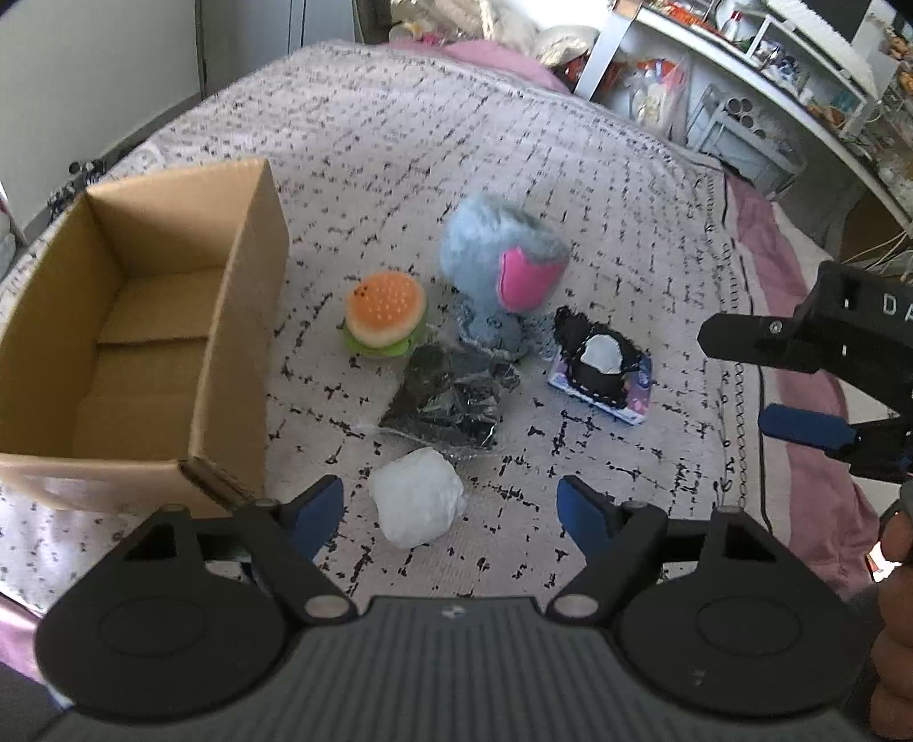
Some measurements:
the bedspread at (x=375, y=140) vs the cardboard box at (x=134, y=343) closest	The cardboard box.
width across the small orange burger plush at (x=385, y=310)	0.046 m.
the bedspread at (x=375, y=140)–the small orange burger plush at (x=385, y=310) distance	0.273 m.
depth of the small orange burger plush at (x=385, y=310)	0.243 m.
